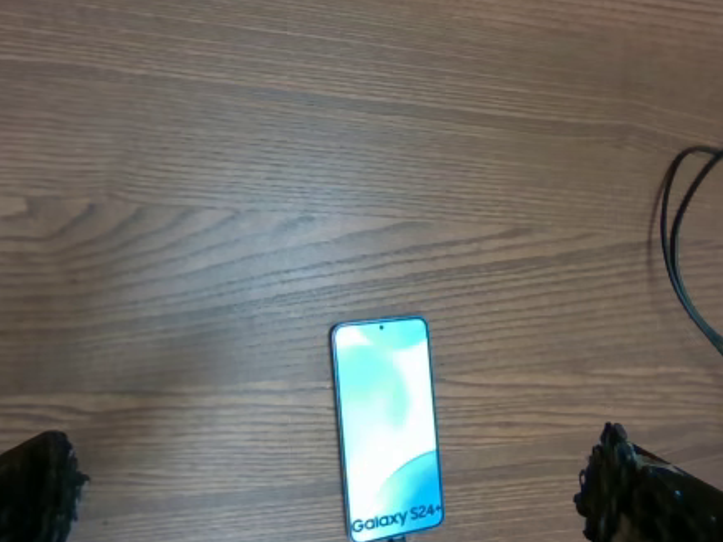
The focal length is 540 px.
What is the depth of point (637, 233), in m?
0.49
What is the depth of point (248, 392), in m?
0.37
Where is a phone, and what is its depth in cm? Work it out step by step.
Location: (382, 352)
Edges: (378, 321), (397, 536)
Size in the image = √((397 - 378)² + (536 - 321)²) = 216 px
Real size ≈ 15.8 cm
Distance from the camera = focal length × real size / size in the image = 540 × 15.8 / 216 = 39.5 cm
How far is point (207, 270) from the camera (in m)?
0.37
